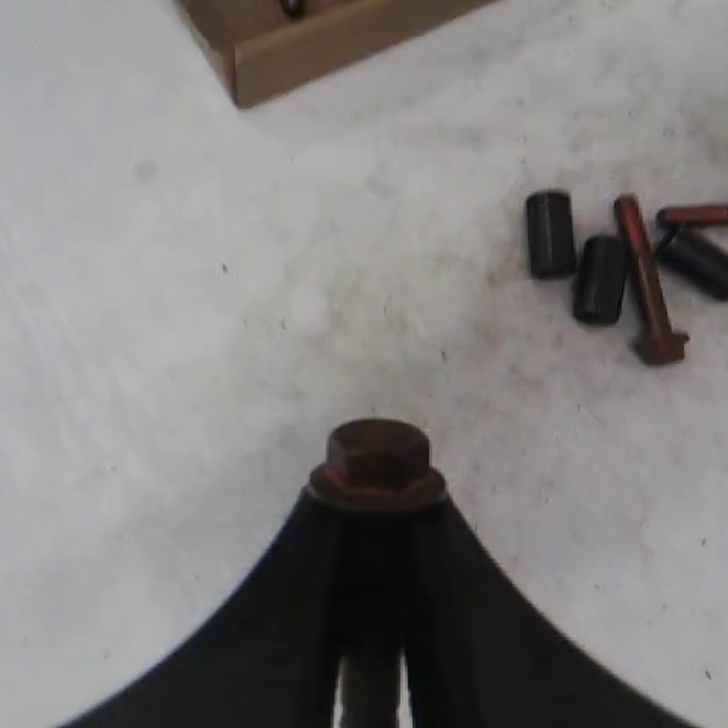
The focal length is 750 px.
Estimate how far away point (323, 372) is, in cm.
28.5
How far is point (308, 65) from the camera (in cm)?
30.9
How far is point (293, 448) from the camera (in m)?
0.275
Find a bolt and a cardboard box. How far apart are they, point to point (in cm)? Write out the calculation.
Bolt: pixel (660, 345), depth ≈ 28.6 cm
Cardboard box: pixel (263, 53), depth ≈ 28.3 cm
Difference across the image ≈ 18.6 cm
Depth difference = 28.6 - 28.3 = 0.3 cm
Distance = √(difference across the image² + depth difference²) = √(18.6² + 0.3²) = 18.6 cm
